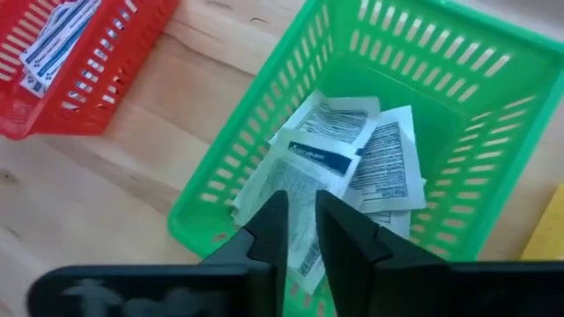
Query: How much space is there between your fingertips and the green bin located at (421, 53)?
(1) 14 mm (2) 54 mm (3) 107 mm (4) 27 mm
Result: 3
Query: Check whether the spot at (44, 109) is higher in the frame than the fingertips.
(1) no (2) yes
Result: 2
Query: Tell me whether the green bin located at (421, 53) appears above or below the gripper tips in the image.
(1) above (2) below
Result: 1
